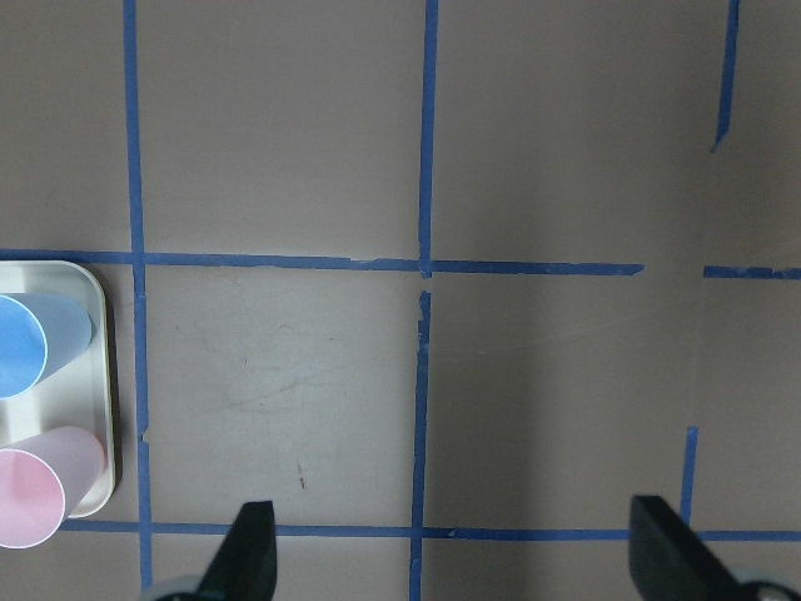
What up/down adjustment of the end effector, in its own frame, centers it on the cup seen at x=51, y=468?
9.1 cm down
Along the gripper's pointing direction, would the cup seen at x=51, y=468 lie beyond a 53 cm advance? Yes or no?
no
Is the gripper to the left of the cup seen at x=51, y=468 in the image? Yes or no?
no
